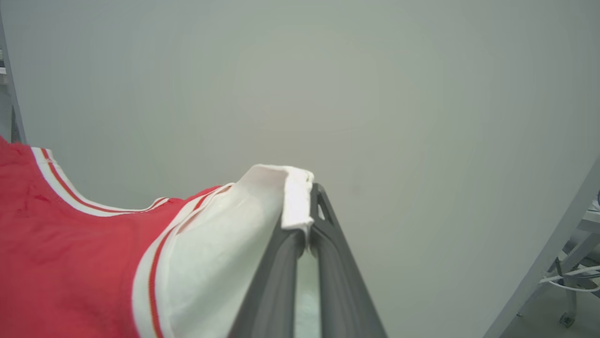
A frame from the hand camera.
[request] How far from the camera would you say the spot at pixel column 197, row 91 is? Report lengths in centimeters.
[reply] I'd say 39 centimeters.
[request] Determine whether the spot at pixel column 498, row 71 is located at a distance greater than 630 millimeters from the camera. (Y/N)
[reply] N
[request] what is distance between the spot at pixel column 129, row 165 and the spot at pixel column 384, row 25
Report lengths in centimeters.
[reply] It comes to 51 centimeters.
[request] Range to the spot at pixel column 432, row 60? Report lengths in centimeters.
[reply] Maybe 32 centimeters.
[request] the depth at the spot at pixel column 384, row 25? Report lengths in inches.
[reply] It's 13 inches away.
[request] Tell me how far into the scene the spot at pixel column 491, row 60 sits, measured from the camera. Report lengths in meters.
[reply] The camera is 0.30 meters from the spot at pixel column 491, row 60.
